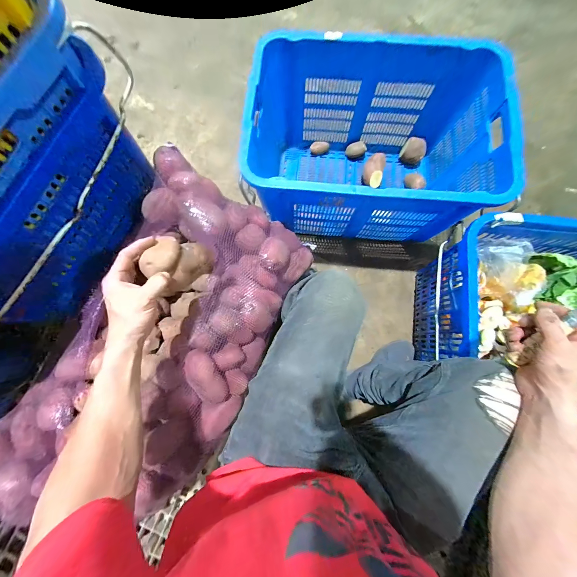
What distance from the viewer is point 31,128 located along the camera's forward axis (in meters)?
0.393

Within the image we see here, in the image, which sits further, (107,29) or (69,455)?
(107,29)

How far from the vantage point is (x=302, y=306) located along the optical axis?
403mm

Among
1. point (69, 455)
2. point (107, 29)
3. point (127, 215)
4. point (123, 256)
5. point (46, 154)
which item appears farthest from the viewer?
point (107, 29)

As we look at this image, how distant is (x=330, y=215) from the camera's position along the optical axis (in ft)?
2.920

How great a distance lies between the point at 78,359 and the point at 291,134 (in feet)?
3.148

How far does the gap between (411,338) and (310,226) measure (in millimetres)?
535

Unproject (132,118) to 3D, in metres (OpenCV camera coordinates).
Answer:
(-0.664, -0.723, 1.048)

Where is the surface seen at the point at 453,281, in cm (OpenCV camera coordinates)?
(44.8, -1.9, 67.0)

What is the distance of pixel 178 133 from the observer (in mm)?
1070

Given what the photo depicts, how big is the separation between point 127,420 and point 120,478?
6.2 cm

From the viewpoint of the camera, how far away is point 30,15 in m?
0.336

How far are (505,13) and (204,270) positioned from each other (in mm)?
1812

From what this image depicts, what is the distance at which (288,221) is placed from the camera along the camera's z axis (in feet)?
2.980

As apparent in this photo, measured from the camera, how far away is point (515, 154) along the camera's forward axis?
588 millimetres

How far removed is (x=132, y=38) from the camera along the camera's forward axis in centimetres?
114.9

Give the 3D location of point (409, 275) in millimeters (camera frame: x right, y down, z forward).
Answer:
(437, -46, 889)

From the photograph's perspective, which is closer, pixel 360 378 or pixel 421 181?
pixel 360 378

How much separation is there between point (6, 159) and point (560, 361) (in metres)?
0.834

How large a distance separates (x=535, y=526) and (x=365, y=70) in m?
1.068

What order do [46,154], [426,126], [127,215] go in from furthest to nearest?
[426,126] → [127,215] → [46,154]

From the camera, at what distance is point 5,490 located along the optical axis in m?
0.428

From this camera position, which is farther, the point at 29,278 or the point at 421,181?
the point at 421,181
